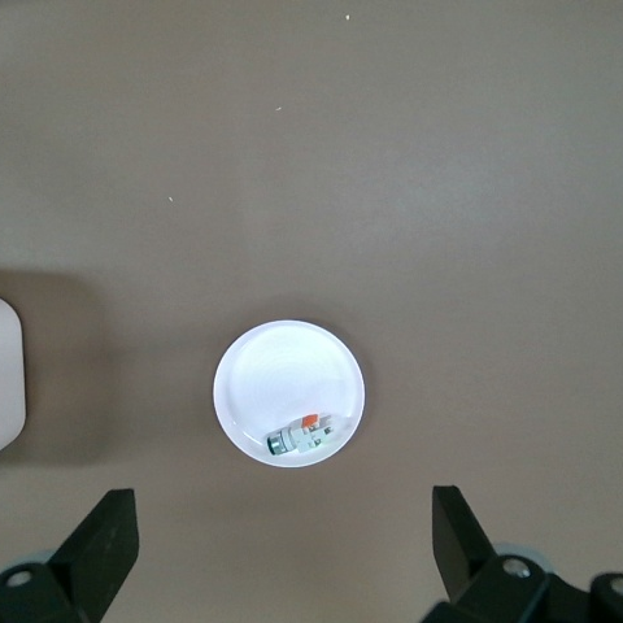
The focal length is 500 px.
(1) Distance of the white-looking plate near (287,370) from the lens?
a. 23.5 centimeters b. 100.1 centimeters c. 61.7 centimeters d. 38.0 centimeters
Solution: c.
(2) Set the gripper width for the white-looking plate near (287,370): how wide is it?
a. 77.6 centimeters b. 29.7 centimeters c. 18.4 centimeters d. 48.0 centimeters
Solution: c.
